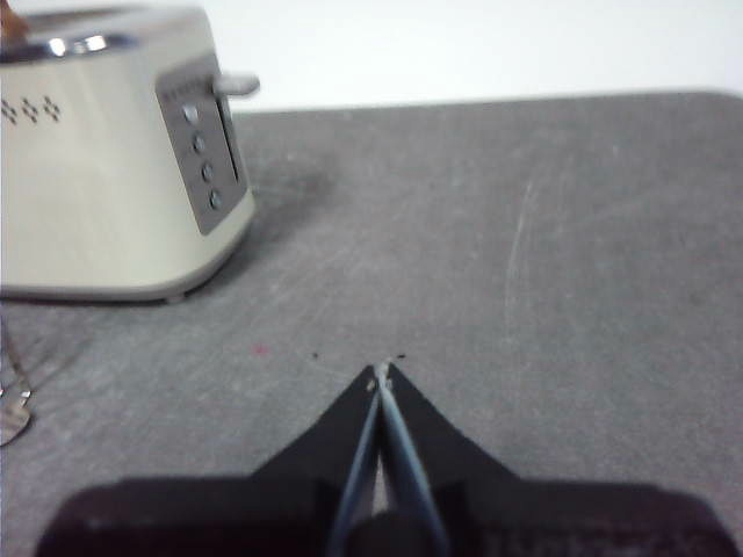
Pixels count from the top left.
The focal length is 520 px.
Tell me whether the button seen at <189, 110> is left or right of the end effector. left
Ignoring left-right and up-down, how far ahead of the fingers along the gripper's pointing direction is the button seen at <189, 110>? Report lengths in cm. 25.5
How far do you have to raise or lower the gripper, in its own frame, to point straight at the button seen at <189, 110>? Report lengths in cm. up 4.9
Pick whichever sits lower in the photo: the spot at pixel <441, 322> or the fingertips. the fingertips
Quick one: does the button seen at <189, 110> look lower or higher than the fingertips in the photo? higher
